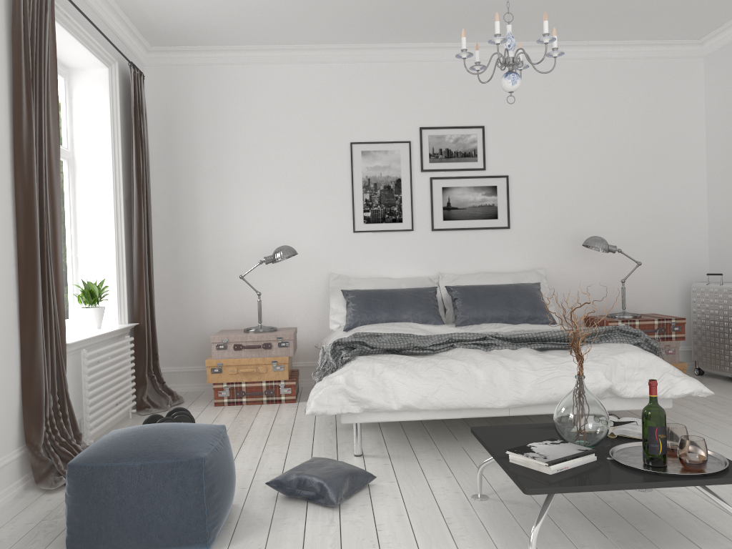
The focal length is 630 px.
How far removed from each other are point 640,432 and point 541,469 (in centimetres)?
62

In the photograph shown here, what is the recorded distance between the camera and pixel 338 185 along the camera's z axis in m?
5.70

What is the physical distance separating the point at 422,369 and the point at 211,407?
214 cm

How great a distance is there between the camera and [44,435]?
324 centimetres

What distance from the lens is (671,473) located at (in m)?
2.13

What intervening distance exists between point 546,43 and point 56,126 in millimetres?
2655

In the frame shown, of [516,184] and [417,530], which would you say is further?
[516,184]

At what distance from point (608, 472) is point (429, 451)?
1502mm

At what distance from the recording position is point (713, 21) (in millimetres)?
5339

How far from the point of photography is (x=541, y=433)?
273cm

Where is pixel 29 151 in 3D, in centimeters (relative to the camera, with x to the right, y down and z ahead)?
(-170, -62, 321)

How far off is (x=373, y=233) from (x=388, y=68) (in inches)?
58.6

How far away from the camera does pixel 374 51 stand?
5.68 m

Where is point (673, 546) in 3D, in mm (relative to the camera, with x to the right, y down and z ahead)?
(1123, 992, 2313)

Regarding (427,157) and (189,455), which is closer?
(189,455)

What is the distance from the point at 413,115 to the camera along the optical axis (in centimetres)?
573

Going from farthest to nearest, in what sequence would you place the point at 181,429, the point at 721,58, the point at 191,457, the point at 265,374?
the point at 721,58 → the point at 265,374 → the point at 181,429 → the point at 191,457

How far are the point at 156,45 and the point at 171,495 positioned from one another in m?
4.35

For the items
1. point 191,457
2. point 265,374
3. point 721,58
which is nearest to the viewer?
point 191,457

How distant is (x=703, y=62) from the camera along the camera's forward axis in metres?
5.88

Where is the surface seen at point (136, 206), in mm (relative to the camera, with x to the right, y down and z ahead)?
(-1789, -532, 4936)

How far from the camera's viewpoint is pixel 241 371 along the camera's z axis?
16.2ft

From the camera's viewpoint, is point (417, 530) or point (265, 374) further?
point (265, 374)
